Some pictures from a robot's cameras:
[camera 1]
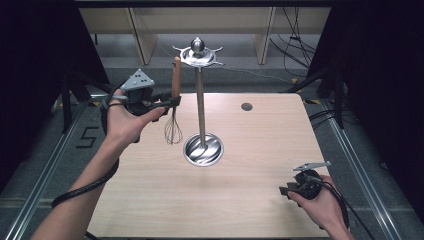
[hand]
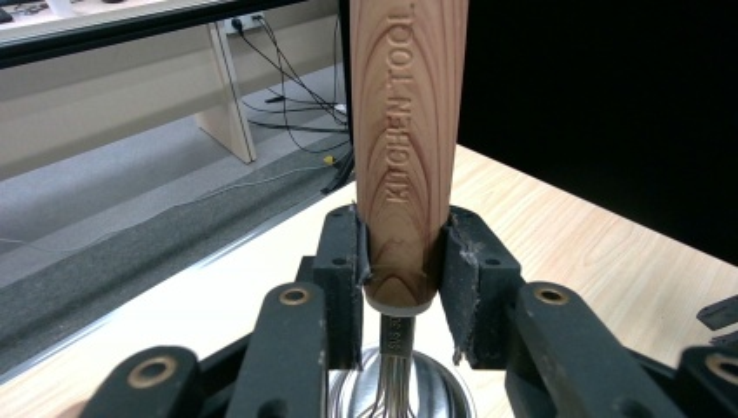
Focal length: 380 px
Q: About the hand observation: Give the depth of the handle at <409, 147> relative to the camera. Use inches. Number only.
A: 3.4
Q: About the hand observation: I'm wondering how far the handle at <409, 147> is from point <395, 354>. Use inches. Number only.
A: 2.2
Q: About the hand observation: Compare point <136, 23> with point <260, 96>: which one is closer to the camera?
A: point <136, 23>
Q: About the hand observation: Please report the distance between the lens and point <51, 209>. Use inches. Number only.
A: 63.5
